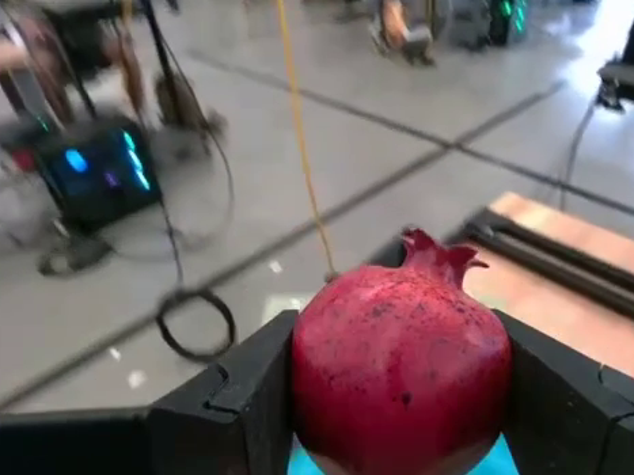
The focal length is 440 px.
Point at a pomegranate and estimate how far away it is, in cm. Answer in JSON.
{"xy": [402, 356], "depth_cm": 7.5}
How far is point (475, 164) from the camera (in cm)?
278.4
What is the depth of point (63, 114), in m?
2.352
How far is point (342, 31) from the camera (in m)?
5.488
